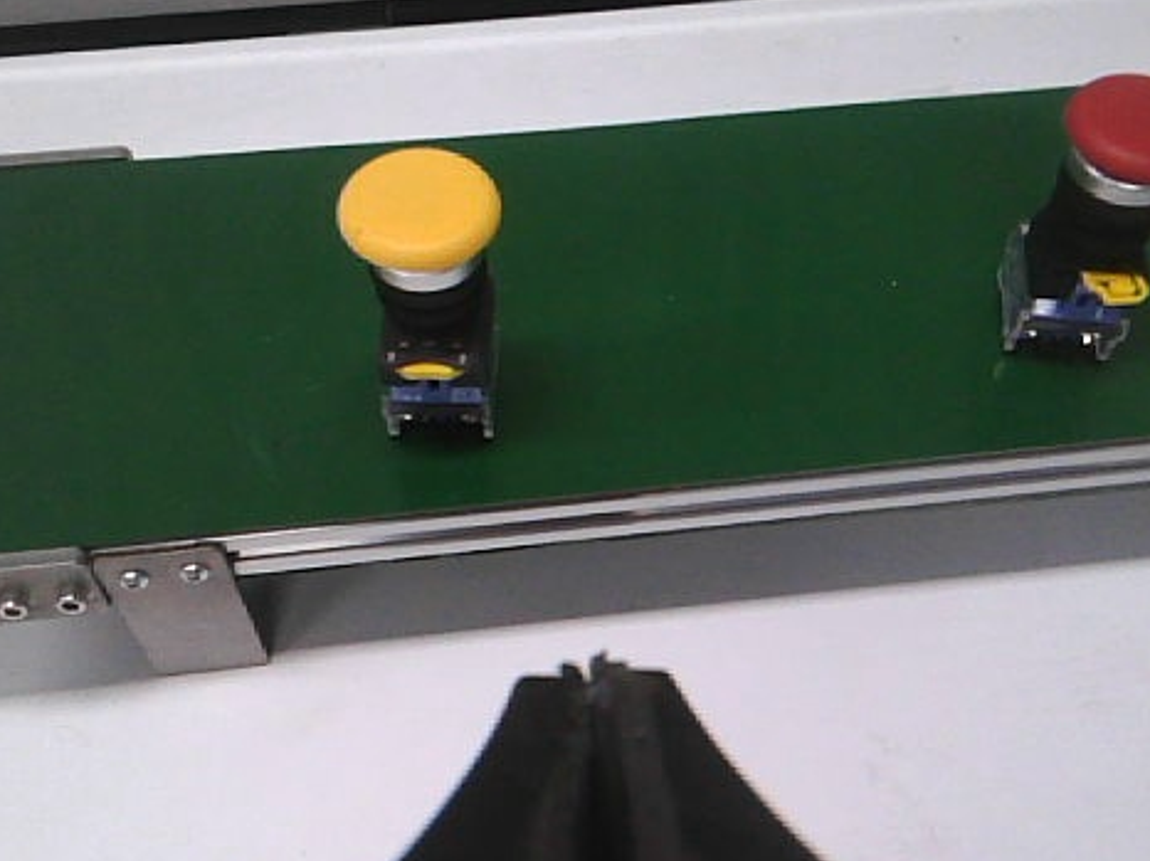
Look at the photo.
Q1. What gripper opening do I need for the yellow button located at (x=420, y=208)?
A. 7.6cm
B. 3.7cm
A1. B

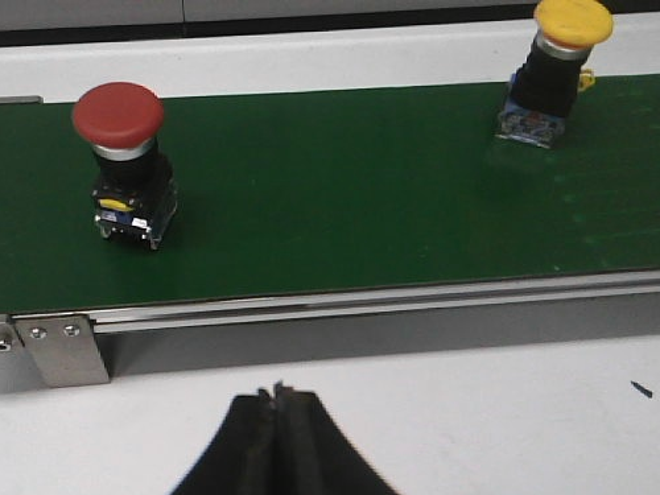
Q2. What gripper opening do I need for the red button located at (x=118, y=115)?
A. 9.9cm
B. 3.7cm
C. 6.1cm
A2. B

